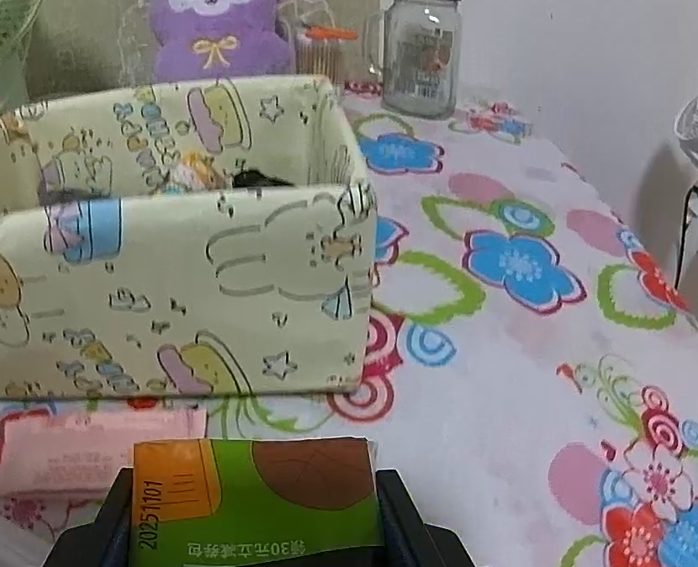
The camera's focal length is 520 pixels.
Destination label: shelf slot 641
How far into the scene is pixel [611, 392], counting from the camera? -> 23.2 centimeters
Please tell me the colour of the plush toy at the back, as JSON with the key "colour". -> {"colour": "purple"}
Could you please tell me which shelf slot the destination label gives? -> Slot 641
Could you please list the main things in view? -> Storage box, plush toy, glass jar, floral cloth, pink packet, green packet
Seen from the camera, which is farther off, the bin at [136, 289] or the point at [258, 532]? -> The bin
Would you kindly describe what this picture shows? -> A gripper holds a packet in front of a cartoon-patterned storage box on a flowery cloth, with a few other items around it.
